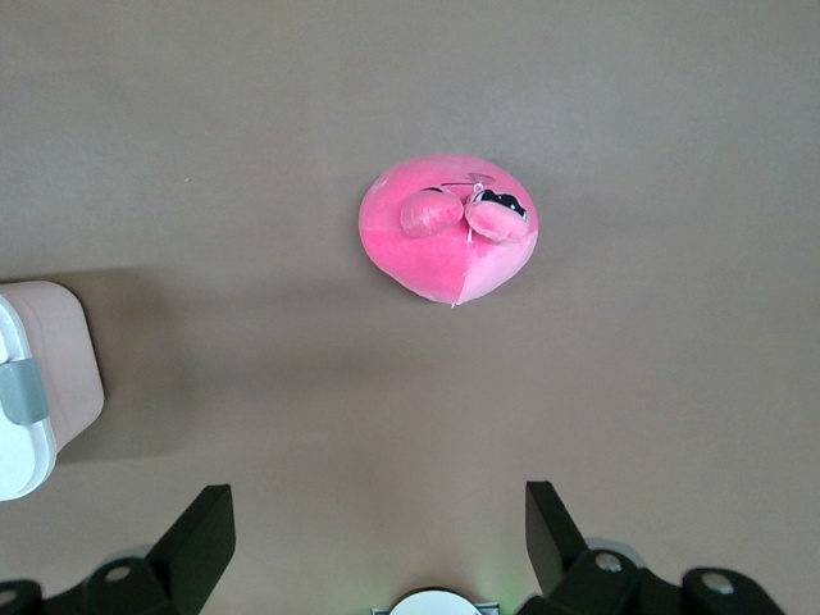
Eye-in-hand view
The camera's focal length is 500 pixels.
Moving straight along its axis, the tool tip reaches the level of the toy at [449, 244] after 0.298 meters.
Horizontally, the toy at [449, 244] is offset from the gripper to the right.
